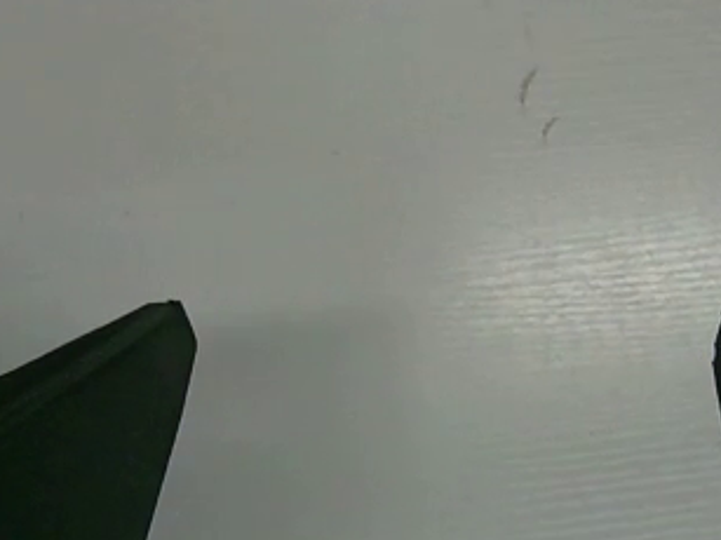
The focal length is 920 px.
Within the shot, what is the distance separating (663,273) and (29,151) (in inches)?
8.74

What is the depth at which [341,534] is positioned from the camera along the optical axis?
1.040 ft

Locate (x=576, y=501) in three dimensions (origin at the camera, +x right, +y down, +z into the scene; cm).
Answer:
(7.6, 8.1, 32.1)

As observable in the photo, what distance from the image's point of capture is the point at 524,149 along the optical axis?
32.5cm

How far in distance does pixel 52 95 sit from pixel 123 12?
1.42 inches

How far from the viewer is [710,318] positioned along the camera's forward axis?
326 millimetres

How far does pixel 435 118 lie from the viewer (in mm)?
323

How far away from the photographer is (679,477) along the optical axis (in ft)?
1.06

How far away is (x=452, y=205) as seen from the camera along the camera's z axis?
323mm

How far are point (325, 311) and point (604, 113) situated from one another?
12.3 centimetres

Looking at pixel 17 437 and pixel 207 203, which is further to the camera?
pixel 207 203

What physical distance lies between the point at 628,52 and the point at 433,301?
117 mm

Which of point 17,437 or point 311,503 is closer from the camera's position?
point 17,437

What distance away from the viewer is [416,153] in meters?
0.32

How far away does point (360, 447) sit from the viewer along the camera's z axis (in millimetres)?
318

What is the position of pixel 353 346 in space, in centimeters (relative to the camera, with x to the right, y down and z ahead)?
(-0.1, 2.6, 31.9)

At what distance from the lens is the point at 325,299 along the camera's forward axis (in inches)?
12.57

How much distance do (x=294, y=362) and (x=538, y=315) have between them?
86 millimetres

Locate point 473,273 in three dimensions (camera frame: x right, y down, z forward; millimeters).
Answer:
(40, 1, 322)

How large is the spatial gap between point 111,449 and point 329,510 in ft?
0.66
